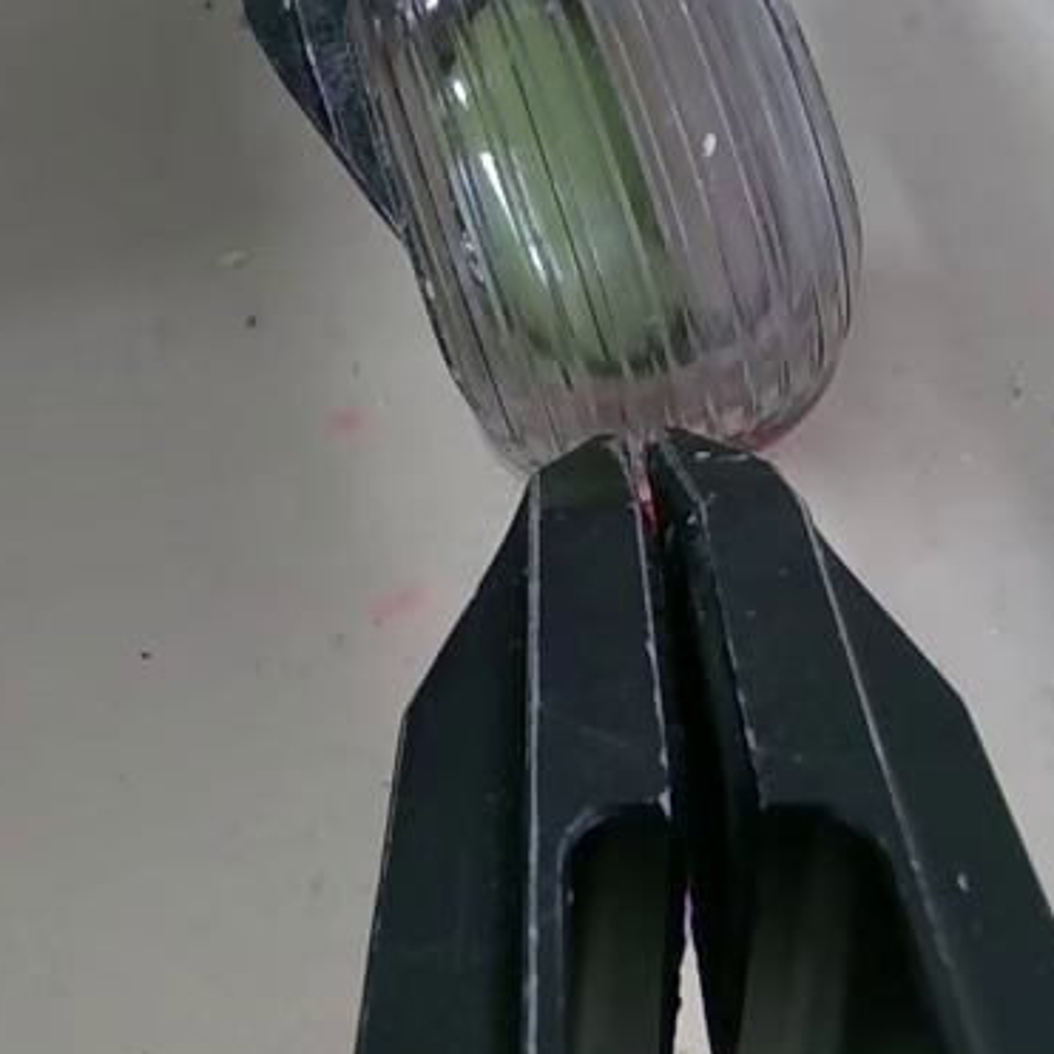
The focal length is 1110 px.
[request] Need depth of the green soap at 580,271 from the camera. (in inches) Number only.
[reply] 4.9
